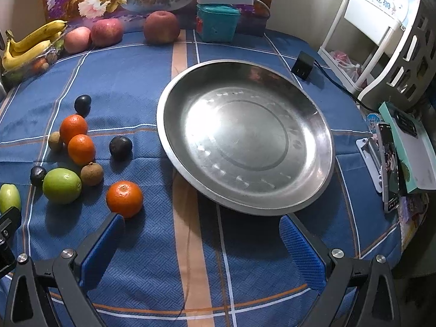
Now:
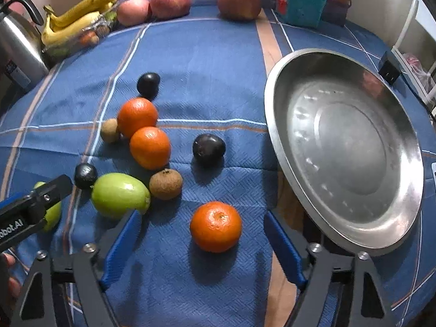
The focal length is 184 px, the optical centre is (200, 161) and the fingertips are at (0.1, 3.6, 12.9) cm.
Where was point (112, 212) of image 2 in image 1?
[56, 197]
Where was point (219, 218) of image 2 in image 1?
[123, 189]
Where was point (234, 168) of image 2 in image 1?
[139, 158]
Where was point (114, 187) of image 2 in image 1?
[56, 175]
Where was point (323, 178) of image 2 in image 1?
[215, 160]
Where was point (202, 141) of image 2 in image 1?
[114, 141]
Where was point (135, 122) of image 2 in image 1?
[71, 132]
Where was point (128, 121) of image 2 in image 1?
[66, 132]
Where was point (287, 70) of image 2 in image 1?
[182, 82]
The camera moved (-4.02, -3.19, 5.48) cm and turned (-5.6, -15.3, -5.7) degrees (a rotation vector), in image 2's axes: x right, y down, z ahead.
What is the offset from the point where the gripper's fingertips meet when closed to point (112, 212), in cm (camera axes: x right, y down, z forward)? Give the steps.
Match in image 1: (56, 197)
Lens distortion: noticeable, but triangulation still works here
With the camera's turn undone = (56, 197) rotated by (5.6, 15.3, 5.7) degrees = (122, 165)
Disparity in y = 165 - 212 = -47 px
Pixels from centre = 165 - 161 = 4 px
Depth = (focal length * move down - pixels from centre * move ahead) / disparity = (184 * (-3.19) - 4 * 5.48) / (-47) = (-586.96 - 21.92) / (-47) = -608.88 / (-47) = 13.0 cm
Right of the camera ≈ -7.1 cm
Down from the camera ≈ 4.1 cm
Offset = (right, down, depth) - fingertips = (-7.1, 4.1, 13.0) - (0.1, 3.6, 12.9) = (-7.2, 0.5, 0.1) cm
Would closing now pinch that exact spot? no
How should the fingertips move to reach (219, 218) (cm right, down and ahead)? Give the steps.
Match in image 1: (123, 189)
Lens distortion: small
With the camera's turn undone = (123, 189) rotated by (5.6, 15.3, 5.7) degrees = (175, 165)
Disparity in y = 165 - 218 = -53 px
Pixels from centre = 165 - 161 = 4 px
Depth = (focal length * move down - pixels from centre * move ahead) / disparity = (184 * (-3.19) - 4 * 5.48) / (-53) = (-586.96 - 21.92) / (-53) = -608.88 / (-53) = 11.5 cm
Right of the camera = (x - centre x) * depth / focal length = (219 - 200) * 11.5 / 184 = 1.2 cm
Down from the camera = (y - centre y) * depth / focal length = (218 - 161) * 11.5 / 184 = 3.6 cm
Offset = (right, down, depth) - fingertips = (1.2, 3.6, 11.5) - (0.1, 3.6, 12.9) = (1.1, 0.0, -1.4) cm
Would closing now pinch that exact spot? yes
